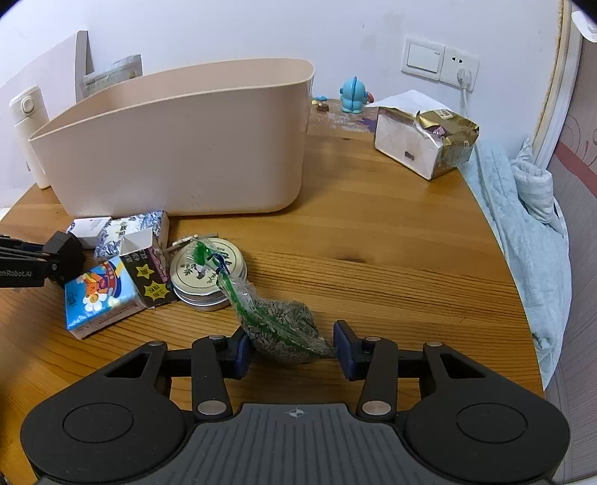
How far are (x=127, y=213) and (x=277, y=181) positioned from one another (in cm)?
15.2

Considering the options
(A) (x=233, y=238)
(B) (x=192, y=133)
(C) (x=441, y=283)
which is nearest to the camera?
(B) (x=192, y=133)

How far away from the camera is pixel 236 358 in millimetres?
94

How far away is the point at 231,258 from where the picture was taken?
0.610 feet

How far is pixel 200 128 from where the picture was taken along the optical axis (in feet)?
0.558

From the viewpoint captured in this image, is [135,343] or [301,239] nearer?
[135,343]

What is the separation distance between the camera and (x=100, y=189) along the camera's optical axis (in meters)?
0.207

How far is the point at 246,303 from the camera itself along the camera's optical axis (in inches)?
4.52

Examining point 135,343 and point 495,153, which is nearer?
point 135,343

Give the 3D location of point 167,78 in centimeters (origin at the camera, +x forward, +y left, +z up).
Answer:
(29.2, 17.8, 25.5)

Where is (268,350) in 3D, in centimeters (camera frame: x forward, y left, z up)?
(12.1, 1.3, -4.0)

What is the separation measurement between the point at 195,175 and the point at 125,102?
0.853ft

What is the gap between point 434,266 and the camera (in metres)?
0.211

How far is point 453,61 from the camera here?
15.83 inches

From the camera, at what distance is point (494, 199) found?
14.09 inches

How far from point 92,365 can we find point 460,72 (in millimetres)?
730

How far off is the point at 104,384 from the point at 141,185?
198 mm

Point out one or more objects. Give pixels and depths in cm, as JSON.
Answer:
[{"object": "seed bag", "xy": [282, 328], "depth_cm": 12.1}]
